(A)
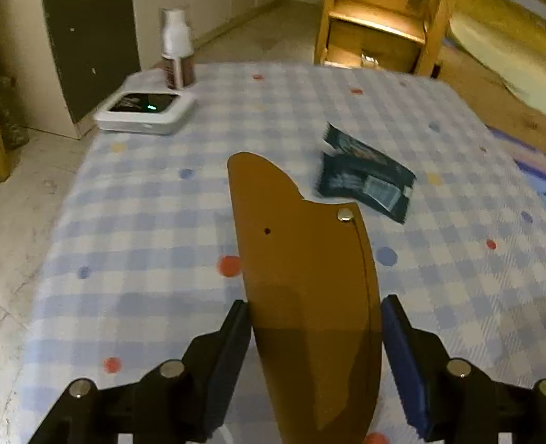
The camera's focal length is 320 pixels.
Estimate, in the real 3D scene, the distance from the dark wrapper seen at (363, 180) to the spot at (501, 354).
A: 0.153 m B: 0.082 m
A
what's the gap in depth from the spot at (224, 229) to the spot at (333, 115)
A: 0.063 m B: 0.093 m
B
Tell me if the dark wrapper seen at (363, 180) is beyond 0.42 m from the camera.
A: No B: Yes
A
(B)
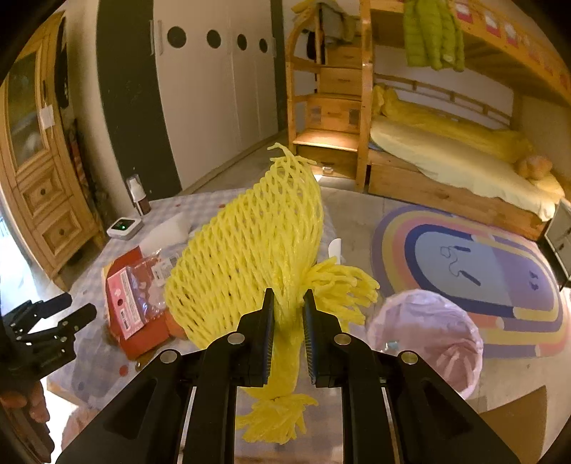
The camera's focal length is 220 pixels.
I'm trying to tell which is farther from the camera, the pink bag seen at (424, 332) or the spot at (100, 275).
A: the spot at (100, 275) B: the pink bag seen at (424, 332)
B
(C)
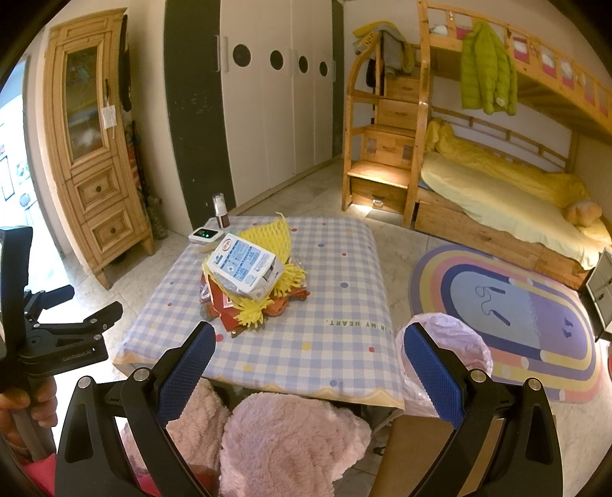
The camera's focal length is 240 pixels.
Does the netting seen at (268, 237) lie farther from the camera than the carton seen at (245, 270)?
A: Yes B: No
A
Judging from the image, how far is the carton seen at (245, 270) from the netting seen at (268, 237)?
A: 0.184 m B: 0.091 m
B
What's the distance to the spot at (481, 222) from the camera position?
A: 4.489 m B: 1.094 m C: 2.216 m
B
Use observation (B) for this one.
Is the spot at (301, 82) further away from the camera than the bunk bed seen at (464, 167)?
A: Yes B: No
A
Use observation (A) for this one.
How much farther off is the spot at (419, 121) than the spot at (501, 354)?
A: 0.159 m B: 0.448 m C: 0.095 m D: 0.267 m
A
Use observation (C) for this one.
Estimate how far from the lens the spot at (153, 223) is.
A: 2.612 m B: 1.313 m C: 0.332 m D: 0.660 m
B
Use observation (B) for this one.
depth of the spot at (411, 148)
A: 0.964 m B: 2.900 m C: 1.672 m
A
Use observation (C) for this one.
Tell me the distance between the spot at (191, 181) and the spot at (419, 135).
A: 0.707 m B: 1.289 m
B
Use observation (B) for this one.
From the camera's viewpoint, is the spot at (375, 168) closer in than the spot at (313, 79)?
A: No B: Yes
B
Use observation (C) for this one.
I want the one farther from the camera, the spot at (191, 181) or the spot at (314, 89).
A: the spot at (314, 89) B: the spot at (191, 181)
A
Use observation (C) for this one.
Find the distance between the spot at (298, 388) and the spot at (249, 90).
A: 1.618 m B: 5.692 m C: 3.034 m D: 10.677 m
A
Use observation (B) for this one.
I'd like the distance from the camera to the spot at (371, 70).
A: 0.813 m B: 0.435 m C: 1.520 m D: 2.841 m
A
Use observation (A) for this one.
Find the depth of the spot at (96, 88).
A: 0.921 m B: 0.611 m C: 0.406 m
A
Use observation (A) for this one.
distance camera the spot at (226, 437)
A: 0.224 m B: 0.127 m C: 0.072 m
B
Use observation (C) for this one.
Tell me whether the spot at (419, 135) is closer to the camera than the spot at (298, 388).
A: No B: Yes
A
